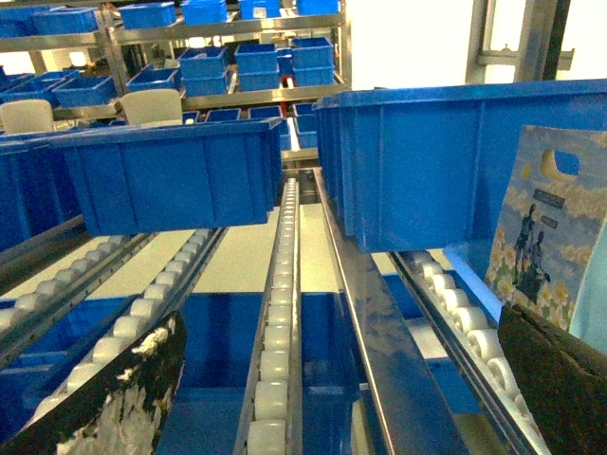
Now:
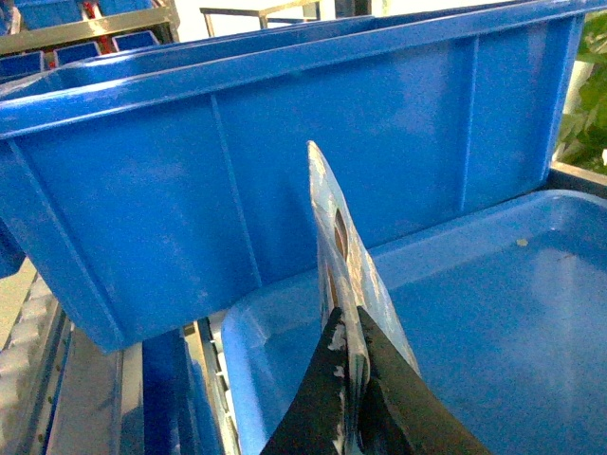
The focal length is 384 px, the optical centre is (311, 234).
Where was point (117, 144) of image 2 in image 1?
[425, 120]
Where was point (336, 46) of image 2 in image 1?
[564, 85]
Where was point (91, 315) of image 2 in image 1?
[369, 221]
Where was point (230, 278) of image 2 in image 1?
[453, 223]
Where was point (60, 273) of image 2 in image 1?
[367, 188]
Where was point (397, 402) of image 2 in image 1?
on the gripper
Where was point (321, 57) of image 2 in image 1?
[553, 89]
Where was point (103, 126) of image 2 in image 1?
[423, 108]
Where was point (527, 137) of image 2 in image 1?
out of view
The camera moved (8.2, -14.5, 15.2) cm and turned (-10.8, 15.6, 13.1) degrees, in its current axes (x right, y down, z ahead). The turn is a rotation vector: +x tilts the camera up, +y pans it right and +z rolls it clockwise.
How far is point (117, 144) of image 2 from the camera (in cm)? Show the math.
Match in image 1: (425, 120)
Lens distortion: small
Without the rotation = (425, 120) rotated by (10.8, -15.6, -13.1) degrees = (284, 29)
Shift in x = 284 - 117 = 167 px
Pixels from centre = 284 - 311 = -27 px
Depth = (focal length · move right - pixels from centre · move ahead) / shift = (384 · 8.2 - (-27) · 15.2) / 167 = (3148.8 - (-410.4)) / 167 = 3559.2 / 167 = 21.3 cm
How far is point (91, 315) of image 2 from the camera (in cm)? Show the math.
Match in image 1: (369, 221)
Lens distortion: small
Without the rotation = (369, 221) rotated by (10.8, -15.6, -13.1) degrees = (251, 146)
Shift in y = 146 - 315 = -169 px
Pixels from centre = 146 - 234 = -88 px
Depth = (focal length · move down - pixels from centre · move ahead) / shift = (384 · (-14.5) - (-88) · 15.2) / (-169) = (-5568 - (-1337.6)) / (-169) = -4230.4 / (-169) = 25.0 cm
